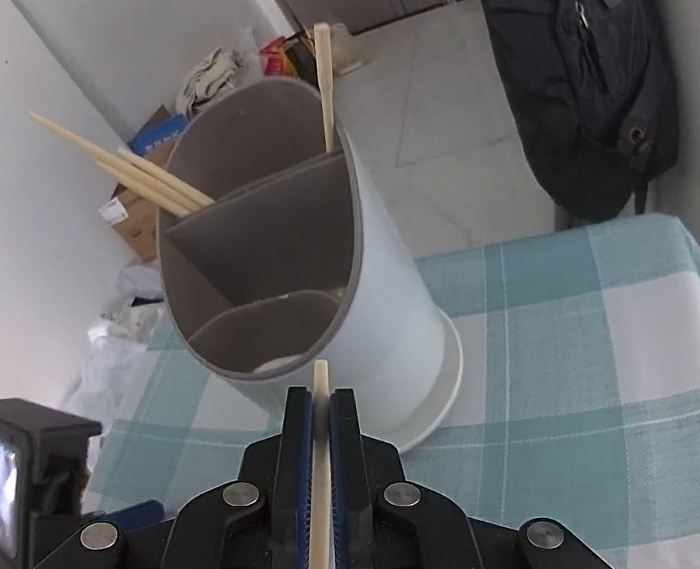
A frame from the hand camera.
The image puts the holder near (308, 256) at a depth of 21.9 centimetres.
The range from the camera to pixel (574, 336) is 23.5 centimetres.
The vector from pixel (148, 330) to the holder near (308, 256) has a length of 99.5 centimetres.
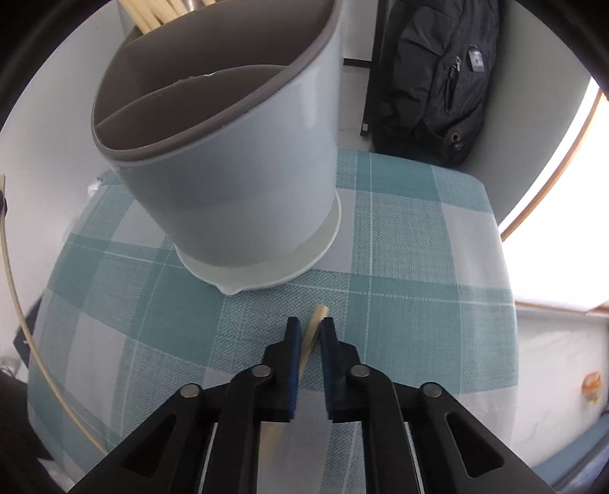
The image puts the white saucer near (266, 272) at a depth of 11.9 centimetres.
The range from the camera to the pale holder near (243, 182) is 6.7 centimetres.
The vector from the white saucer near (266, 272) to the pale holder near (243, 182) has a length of 5.9 centimetres.
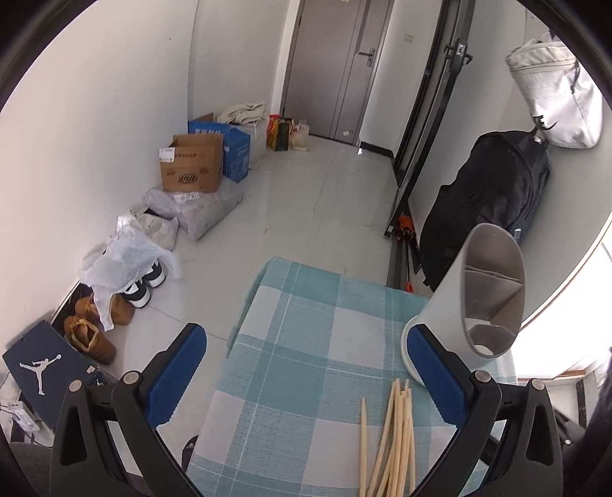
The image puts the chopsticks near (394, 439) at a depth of 18.4 centimetres.
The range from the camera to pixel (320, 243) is 103.3 centimetres.
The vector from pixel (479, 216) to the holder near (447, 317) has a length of 33.1 centimetres.
